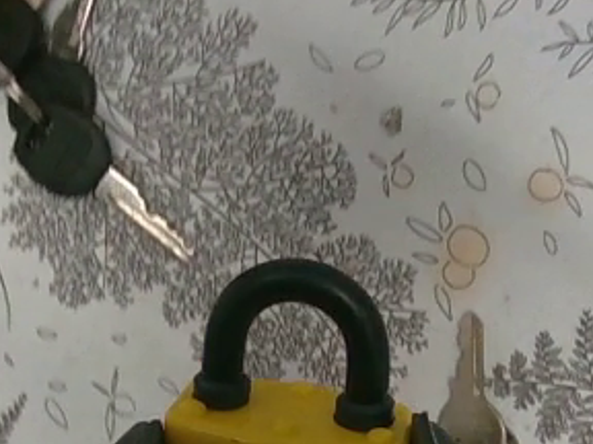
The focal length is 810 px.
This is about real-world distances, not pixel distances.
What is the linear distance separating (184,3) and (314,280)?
0.337ft

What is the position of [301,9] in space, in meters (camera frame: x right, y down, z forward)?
(0.001, -0.052, 0.208)

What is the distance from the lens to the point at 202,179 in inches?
8.50

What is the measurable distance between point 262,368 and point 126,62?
88 millimetres

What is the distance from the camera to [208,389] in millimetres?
142

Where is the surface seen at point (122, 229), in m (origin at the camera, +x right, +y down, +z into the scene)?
(-0.047, 0.002, 0.220)

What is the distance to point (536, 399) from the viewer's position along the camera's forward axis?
209mm

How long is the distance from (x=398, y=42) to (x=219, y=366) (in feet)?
0.334

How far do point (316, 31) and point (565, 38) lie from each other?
0.197 feet

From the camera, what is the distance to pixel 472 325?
20.8cm

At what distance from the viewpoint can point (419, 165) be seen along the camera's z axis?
0.208 metres

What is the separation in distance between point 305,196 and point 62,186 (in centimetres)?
6.3

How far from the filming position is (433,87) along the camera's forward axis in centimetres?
20.6

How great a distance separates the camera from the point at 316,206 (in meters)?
0.212

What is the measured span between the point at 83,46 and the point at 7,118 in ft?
0.096

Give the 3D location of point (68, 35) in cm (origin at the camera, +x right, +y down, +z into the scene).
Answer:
(-5.8, -4.7, 21.5)

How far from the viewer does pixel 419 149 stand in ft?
0.681

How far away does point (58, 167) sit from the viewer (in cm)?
21.1
